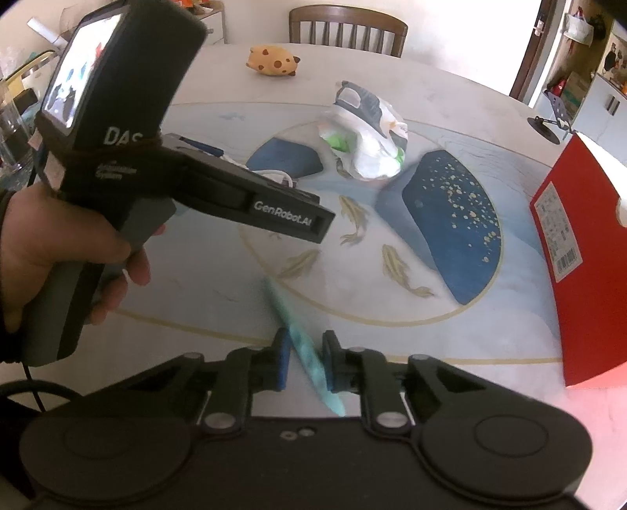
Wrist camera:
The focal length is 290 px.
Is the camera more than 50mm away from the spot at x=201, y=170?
yes

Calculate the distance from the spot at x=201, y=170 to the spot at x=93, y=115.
around 51mm

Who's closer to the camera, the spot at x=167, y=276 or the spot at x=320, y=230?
the spot at x=320, y=230

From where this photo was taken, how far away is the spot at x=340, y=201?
around 235mm

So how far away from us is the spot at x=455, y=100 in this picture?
around 378mm

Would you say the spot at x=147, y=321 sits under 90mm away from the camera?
no

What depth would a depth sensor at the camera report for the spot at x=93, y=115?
around 67mm

